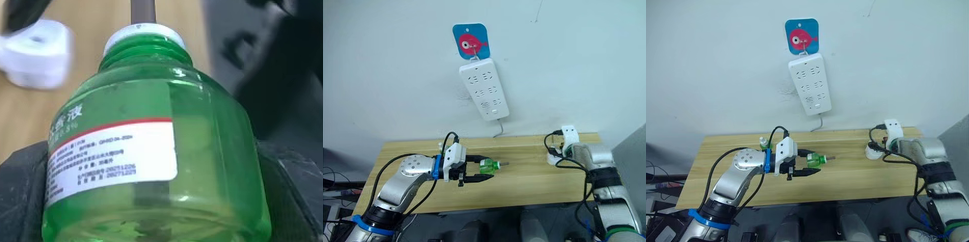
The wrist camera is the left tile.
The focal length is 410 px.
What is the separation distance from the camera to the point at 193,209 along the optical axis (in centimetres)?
6.4

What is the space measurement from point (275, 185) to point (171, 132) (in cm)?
2.2

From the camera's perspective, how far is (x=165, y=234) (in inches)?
2.78

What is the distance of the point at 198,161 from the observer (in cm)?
6.6

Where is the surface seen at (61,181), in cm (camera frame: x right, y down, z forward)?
(-1.7, 1.0, 6.9)

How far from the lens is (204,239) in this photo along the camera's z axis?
0.073 metres

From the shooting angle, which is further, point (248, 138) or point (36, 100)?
point (36, 100)

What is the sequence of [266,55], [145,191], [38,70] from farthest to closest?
[266,55] → [38,70] → [145,191]

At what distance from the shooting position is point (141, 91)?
7.3 centimetres

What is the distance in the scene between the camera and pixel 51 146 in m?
0.077

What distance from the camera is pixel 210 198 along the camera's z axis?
0.212 feet

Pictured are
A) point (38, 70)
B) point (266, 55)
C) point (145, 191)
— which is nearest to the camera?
point (145, 191)

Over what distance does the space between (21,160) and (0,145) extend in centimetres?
26.4

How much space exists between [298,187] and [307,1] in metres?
0.889

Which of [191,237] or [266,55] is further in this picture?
[266,55]

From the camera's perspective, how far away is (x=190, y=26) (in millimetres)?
470

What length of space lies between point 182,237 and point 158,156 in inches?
0.67

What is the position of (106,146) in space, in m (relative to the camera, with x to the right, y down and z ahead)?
(-0.009, 0.004, 0.067)

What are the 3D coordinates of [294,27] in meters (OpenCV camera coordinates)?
(0.273, -0.194, 0.883)

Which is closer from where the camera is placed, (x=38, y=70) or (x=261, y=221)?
(x=261, y=221)

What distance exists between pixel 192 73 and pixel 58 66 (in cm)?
29.4

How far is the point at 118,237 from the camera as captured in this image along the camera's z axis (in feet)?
0.234
